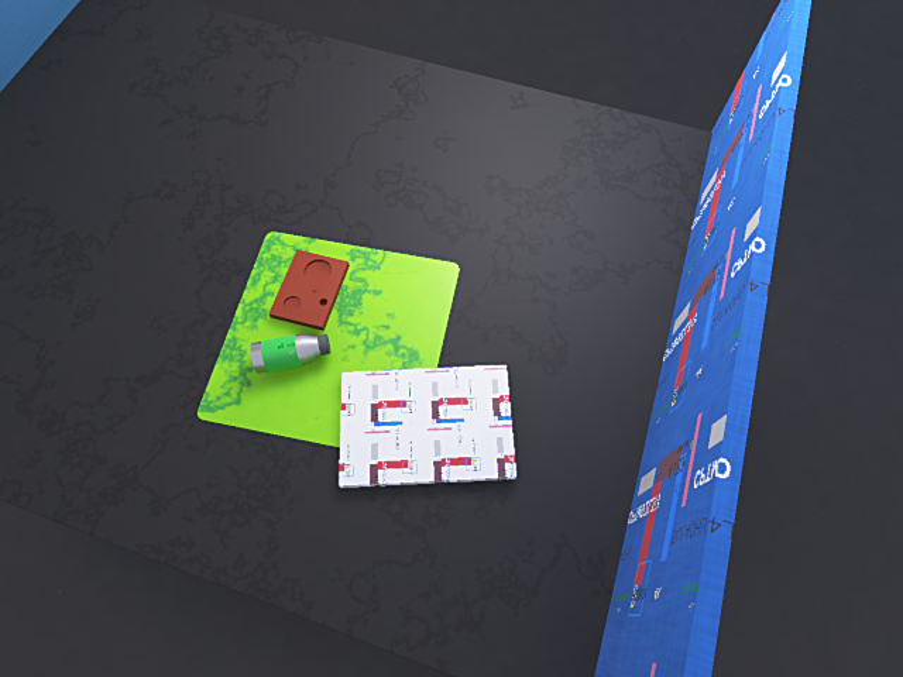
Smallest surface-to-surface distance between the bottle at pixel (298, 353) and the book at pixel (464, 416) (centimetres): 3.3cm
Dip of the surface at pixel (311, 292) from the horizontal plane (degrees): 0 degrees
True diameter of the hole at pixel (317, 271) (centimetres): 4.3cm
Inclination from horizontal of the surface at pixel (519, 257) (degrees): 0 degrees
